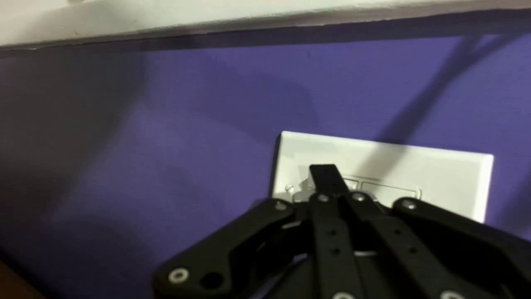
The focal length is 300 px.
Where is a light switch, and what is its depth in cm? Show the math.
Pixel: (439, 170)
Endpoints: (273, 164), (489, 189)
Apparent size = √((489 − 273)² + (189 − 164)²) = 217 px
Real size ≈ 12.6 cm
Distance from the camera = focal length × real size ÷ apparent size = 300 × 12.6 ÷ 217 = 17.4 cm
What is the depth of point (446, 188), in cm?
16.4
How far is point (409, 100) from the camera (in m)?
0.18
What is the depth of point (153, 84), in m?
0.29
